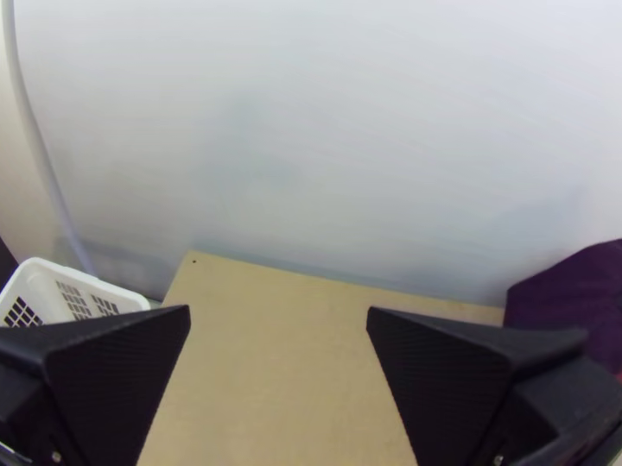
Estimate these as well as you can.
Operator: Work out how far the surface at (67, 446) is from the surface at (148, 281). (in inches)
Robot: 34.1 in.
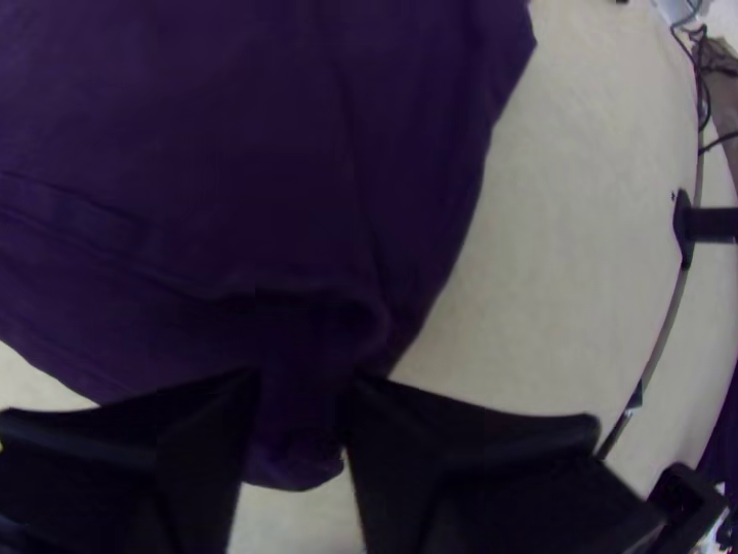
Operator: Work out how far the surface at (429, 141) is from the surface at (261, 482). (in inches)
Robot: 6.1 in.
